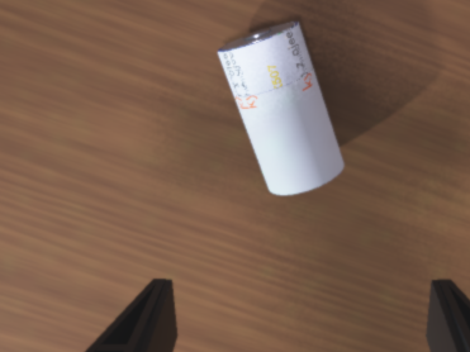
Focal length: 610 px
Vertically, in the tool's frame, how far is it from the tool tip's line to the spot at [388, 72]? 30mm up
Along the line the hand is pointing, how far ahead of the fingertips does the spot at [70, 220] lie? 123mm
Distance between end-effector fingertips and the battery at [283, 108]? 94mm
Along the direction of approach, how far does the spot at [354, 284] lie ahead of the tips? 120mm
gripper pushed 80mm where it points... still short of the spot at [388, 72]? Write 1 for yes and 0 for no. 1
